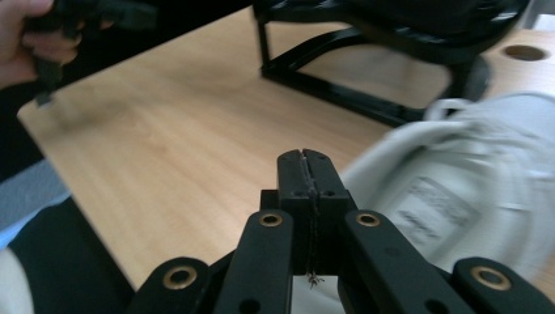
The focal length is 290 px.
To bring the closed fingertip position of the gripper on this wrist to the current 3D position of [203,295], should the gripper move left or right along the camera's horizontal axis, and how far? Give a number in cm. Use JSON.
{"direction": "left", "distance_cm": 2.2}

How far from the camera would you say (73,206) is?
0.951ft

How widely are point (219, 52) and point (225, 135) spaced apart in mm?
235

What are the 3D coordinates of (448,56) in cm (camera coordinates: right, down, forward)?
(13.3, -7.7, 21.9)

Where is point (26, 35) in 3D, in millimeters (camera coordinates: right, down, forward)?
(-260, -125, 294)

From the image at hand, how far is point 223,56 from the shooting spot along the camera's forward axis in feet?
1.594

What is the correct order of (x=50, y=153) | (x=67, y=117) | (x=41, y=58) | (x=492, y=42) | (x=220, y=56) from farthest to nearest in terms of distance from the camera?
(x=220, y=56) → (x=67, y=117) → (x=50, y=153) → (x=41, y=58) → (x=492, y=42)

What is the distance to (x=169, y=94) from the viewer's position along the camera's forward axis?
16.34 inches

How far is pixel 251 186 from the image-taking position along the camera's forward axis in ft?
0.885

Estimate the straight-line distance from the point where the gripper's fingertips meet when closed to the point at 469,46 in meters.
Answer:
0.190

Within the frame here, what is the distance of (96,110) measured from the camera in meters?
0.408

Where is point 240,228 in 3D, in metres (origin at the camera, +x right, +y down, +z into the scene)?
(-0.031, 0.060, 0.238)

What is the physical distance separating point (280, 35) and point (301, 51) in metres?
0.106

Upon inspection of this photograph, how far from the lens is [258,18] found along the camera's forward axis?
0.336 m

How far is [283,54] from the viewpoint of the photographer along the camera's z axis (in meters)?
0.434

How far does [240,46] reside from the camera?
50.7cm

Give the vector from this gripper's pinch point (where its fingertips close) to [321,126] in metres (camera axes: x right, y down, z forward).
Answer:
(0.041, -0.041, 0.209)

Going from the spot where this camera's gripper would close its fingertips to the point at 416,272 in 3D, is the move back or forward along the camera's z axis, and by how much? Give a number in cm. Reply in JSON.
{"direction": "back", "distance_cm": 5.9}

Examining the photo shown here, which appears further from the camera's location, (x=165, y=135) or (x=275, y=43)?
(x=275, y=43)

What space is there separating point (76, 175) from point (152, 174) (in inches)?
3.60

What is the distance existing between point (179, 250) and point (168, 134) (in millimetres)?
164

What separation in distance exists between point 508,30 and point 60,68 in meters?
0.441

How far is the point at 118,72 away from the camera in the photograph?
1.614 feet

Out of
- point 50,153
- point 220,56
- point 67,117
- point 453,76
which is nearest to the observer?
point 453,76

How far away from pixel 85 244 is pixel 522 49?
572 millimetres

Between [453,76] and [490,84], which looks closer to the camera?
[453,76]
